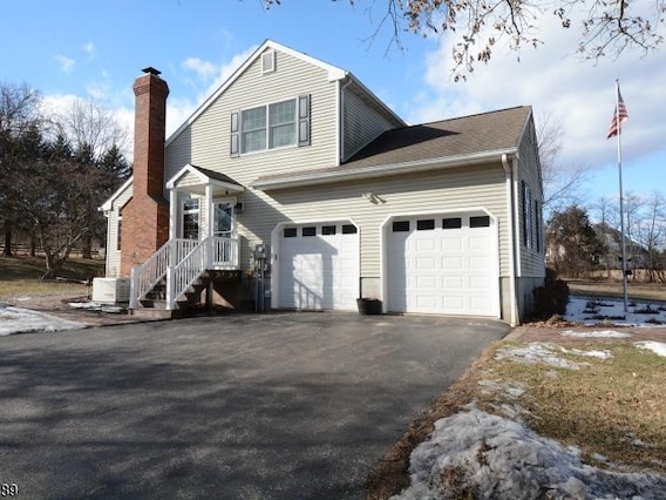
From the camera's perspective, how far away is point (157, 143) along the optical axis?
15414mm

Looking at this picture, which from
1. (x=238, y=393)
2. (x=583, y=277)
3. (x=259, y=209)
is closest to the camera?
(x=238, y=393)

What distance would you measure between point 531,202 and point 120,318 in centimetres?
1166

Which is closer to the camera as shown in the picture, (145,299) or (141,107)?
(145,299)

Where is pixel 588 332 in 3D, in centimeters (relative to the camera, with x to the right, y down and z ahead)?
(477, 155, 866)

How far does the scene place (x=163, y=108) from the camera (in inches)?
611

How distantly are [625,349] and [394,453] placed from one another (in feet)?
17.8

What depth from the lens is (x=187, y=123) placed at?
51.4 feet

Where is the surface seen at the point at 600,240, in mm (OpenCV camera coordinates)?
(22599, -848, 39024)

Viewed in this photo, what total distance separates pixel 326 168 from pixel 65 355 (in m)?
8.14

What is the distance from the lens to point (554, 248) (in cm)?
3651

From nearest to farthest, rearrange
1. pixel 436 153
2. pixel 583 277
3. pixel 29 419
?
pixel 29 419
pixel 436 153
pixel 583 277

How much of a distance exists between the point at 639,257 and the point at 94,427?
45382 millimetres

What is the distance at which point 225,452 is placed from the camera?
11.1 ft

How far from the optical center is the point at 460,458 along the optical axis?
10.1ft

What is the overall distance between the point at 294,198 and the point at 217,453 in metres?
10.3

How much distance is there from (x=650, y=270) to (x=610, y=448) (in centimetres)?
3730

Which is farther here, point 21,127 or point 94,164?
point 94,164

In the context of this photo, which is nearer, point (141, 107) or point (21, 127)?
point (141, 107)

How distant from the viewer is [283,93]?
14.1 meters

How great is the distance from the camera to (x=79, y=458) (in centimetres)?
328

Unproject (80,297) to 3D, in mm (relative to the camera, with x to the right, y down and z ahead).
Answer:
(-8702, 1632, 15776)

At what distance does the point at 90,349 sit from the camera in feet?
24.1
